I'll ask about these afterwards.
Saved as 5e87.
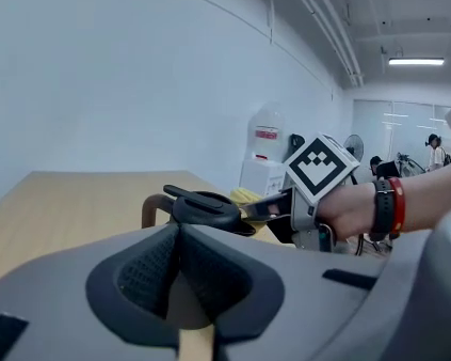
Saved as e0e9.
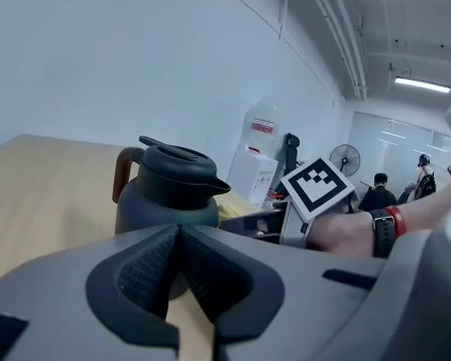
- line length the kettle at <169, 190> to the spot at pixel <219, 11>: 153 centimeters
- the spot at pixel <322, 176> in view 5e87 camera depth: 20 centimeters
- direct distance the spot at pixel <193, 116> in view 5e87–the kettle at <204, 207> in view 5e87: 105 centimeters
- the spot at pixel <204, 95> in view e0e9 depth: 112 centimeters
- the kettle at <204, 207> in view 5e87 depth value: 22 centimeters
